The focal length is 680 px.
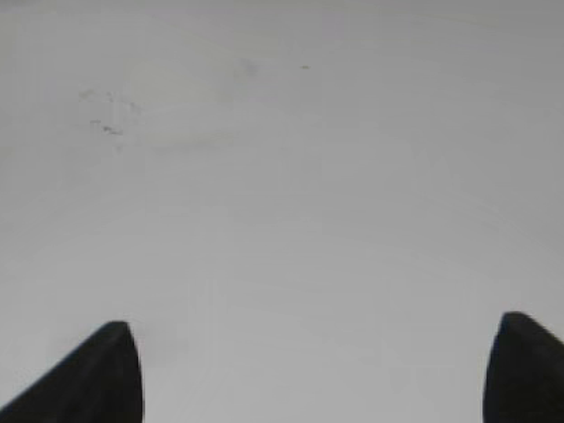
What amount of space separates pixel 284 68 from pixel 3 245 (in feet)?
0.731

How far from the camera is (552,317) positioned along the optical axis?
0.359 meters

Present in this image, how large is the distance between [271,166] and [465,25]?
0.212m

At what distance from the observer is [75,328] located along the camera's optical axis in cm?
35.8

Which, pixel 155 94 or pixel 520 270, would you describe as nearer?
pixel 520 270

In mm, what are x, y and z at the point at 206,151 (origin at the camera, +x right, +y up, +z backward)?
(-48, 38, -440)

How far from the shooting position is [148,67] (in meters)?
0.493

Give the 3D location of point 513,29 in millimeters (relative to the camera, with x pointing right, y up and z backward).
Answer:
(180, 141, -523)

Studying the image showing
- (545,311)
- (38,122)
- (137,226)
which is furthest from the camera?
(38,122)

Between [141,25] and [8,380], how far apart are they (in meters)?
0.290

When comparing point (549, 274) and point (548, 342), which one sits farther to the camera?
point (549, 274)

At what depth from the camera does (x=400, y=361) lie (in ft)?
1.127

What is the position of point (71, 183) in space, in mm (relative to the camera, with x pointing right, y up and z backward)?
(-127, 17, -422)

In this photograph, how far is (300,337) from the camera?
35.3 centimetres

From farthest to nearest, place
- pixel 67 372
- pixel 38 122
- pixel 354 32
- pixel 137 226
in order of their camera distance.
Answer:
pixel 354 32
pixel 38 122
pixel 137 226
pixel 67 372

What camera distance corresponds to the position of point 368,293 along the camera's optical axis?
1.213 feet

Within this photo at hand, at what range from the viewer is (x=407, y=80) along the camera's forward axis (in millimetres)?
484

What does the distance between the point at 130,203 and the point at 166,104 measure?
0.292 feet

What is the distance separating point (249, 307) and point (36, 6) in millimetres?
320

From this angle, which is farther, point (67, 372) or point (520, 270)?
point (520, 270)

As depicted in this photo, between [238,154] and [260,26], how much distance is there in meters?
0.135

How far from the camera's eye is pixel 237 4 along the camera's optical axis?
21.36 inches

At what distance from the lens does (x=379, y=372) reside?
34.0cm
